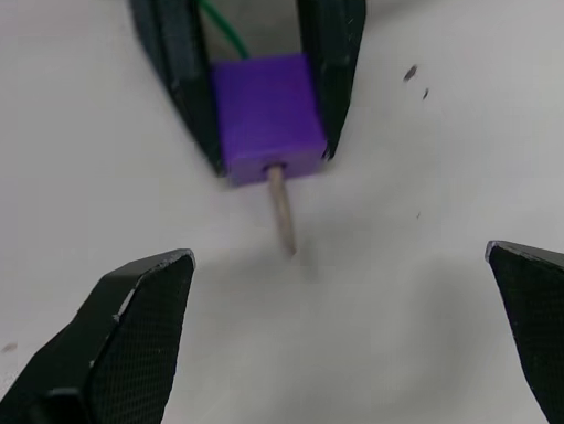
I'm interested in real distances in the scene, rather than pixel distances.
How long would a straight line from the spot at pixel 229,170 to the spot at pixel 301,125 be? -> 2.5 centimeters
Check which of the spot at pixel 357,25 and the spot at pixel 435,211 is farther from the camera. -> the spot at pixel 435,211
How far back from the lens is the spot at pixel 330,18? -> 11.2 centimeters
Using depth, how far is the spot at pixel 357,25 from the spot at pixel 211,122? -> 4.6 centimeters
Judging from the image, how far is the spot at pixel 177,30 from the spot at pixel 330,18? -> 3.9 centimeters
